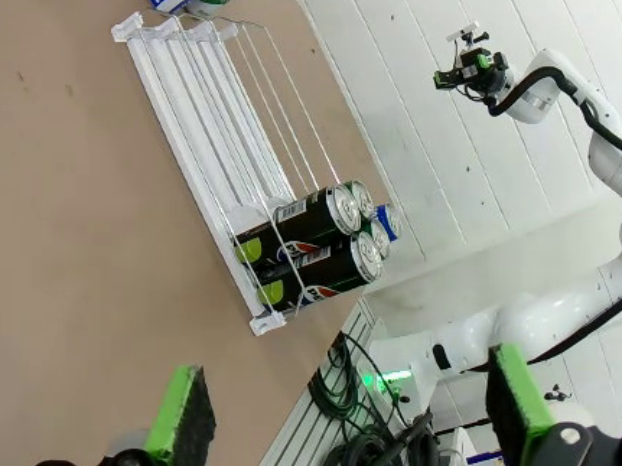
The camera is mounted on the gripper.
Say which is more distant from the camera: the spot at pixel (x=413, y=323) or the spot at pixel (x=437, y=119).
spot at pixel (x=413, y=323)
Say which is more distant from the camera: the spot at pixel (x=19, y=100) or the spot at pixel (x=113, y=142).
spot at pixel (x=113, y=142)
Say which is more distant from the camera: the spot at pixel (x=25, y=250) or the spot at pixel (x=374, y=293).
spot at pixel (x=374, y=293)
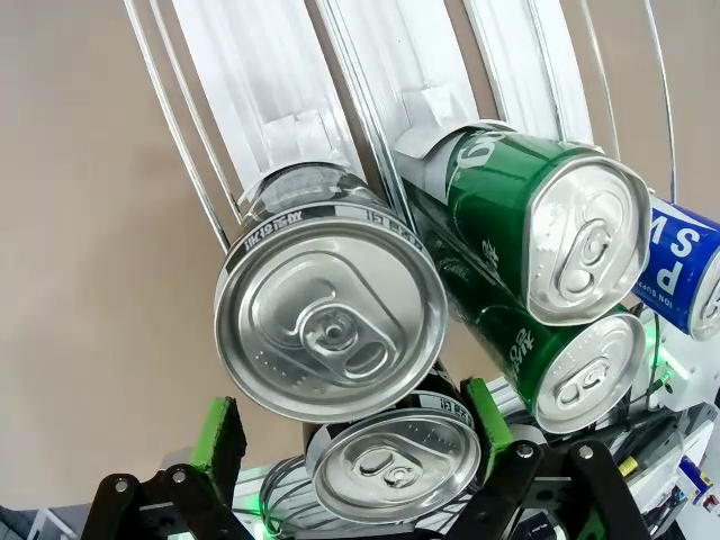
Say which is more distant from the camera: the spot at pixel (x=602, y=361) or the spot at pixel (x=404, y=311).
spot at pixel (x=602, y=361)
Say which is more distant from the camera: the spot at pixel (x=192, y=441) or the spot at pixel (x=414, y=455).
spot at pixel (x=192, y=441)
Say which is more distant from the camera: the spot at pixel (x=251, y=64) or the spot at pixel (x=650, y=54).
spot at pixel (x=650, y=54)
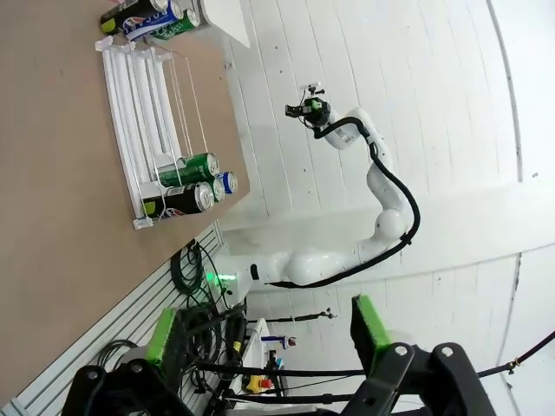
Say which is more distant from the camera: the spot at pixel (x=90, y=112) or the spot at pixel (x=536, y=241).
spot at pixel (x=536, y=241)
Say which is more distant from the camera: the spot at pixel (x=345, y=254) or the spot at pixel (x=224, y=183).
spot at pixel (x=345, y=254)
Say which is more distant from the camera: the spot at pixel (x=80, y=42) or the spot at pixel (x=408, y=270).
spot at pixel (x=408, y=270)
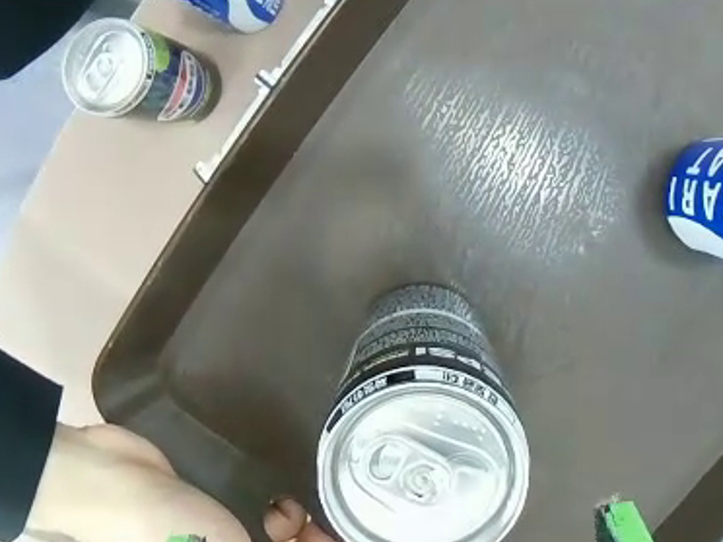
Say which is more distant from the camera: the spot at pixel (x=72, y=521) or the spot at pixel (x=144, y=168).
spot at pixel (x=144, y=168)
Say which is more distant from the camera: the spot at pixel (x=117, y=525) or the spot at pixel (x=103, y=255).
spot at pixel (x=103, y=255)
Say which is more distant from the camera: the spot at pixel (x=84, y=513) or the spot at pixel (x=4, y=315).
spot at pixel (x=4, y=315)
